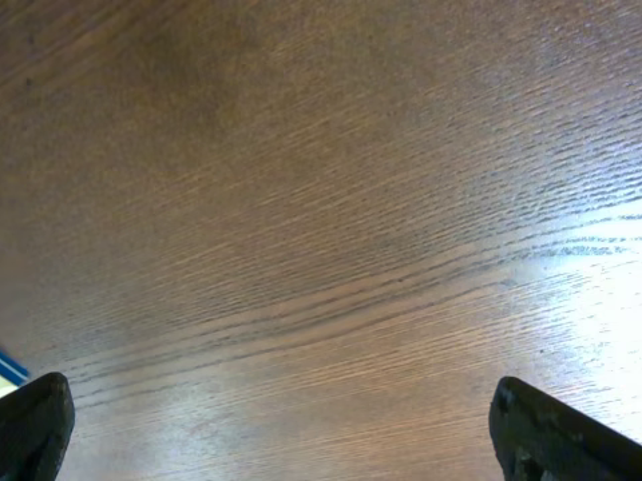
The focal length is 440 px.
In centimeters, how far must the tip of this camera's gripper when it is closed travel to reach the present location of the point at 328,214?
12.0

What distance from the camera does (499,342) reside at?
223 millimetres

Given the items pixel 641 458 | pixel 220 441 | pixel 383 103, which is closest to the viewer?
pixel 641 458

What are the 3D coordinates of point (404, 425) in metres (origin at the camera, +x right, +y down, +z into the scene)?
(0.047, 0.105, 0.250)

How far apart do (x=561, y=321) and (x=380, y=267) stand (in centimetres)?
8.8

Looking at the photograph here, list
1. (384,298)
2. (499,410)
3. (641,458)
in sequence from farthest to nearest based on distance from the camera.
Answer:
(384,298) → (499,410) → (641,458)

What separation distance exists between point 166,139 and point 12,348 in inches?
7.17

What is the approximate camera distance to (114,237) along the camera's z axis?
0.220 metres

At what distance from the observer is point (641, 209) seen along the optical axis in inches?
7.55

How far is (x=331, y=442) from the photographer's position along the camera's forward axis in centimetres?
26.1

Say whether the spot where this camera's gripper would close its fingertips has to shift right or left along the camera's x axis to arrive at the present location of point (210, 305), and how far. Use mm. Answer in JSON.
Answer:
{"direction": "left", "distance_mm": 51}

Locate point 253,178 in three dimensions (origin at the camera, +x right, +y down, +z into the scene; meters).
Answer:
(-0.032, -0.029, 0.201)

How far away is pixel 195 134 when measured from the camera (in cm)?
19.4

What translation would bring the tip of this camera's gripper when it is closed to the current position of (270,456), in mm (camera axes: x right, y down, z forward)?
(-23, 102, 177)

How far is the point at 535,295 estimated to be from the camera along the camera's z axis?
0.212 m

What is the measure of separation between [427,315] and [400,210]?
0.188 ft

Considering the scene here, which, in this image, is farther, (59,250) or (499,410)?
(59,250)

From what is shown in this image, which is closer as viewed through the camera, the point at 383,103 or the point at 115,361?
the point at 383,103

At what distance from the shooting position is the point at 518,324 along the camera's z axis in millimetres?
218

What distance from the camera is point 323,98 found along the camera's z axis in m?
0.184

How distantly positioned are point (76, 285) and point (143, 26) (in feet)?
0.475

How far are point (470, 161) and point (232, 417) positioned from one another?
19.8 cm

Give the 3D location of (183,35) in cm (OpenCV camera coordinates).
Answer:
(-5.8, -8.7, 17.8)

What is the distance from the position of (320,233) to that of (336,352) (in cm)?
6.9

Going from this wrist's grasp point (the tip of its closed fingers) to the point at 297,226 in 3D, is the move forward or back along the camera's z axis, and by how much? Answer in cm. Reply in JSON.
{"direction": "forward", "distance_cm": 11.4}

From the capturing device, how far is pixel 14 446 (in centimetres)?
7.1

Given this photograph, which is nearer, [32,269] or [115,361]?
[32,269]
